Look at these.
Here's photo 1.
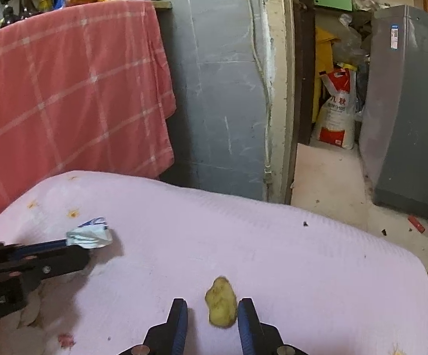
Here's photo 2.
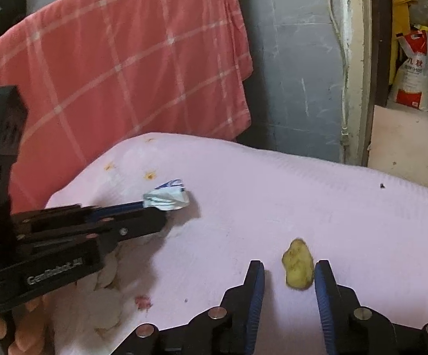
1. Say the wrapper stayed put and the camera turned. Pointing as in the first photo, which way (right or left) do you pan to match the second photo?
Left
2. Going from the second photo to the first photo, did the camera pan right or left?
Right
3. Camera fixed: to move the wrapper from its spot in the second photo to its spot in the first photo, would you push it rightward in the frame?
No
